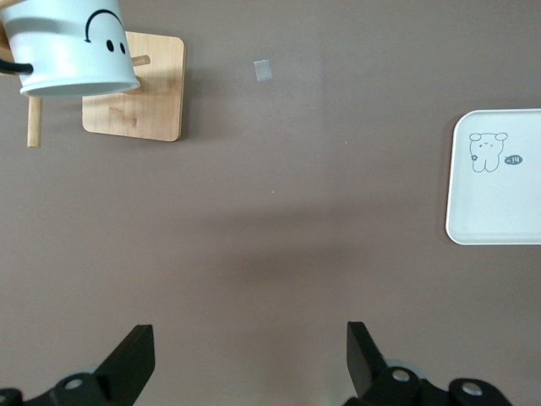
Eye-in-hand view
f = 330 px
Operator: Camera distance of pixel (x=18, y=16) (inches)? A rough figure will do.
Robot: 9in
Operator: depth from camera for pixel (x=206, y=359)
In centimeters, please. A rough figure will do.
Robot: 62cm
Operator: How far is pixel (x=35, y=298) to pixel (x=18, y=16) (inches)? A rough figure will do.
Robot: 22in
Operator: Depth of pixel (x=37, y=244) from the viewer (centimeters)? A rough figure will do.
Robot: 59cm
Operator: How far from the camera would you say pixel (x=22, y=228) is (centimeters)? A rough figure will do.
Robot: 59cm
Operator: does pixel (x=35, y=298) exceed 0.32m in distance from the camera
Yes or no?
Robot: yes
